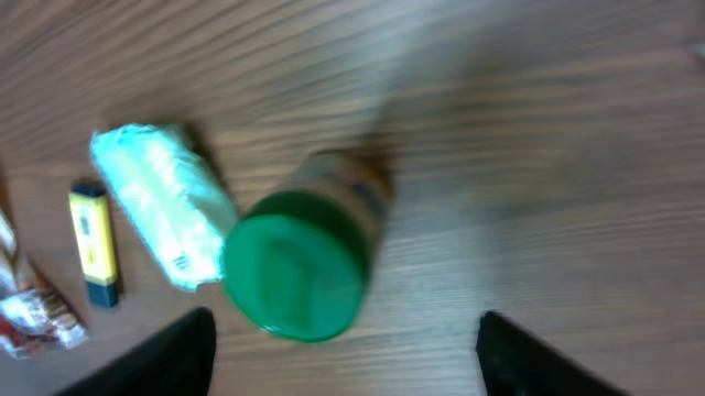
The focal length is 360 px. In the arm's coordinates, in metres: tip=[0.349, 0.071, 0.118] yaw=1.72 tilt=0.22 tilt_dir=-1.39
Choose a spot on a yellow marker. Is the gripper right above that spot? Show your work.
Yellow marker: pixel (86, 197)
Going straight down, the gripper lands at: (398, 167)
Offset right in the picture ≈ -0.226 m
Offset up in the picture ≈ -0.040 m
Picture right, in the arm's axes = (cos(yaw), sin(yaw)) = (cos(1.72), sin(1.72)) = (-0.149, 0.989)
Picture up, in the arm's axes = (-sin(yaw), cos(yaw)) = (-0.989, -0.149)
Move = offset right × picture right + offset up × picture up = -0.226 × (-0.149, 0.989) + (-0.040) × (-0.989, -0.149) = (0.073, -0.218) m
Target = tip + move = (0.349, 0.071) + (0.073, -0.218) = (0.422, -0.147) m
Distance to move = √(0.073² + (-0.218)²) = 0.230 m
Lined up (within 0.02 m)? 0.230 ≥ 0.02, so no
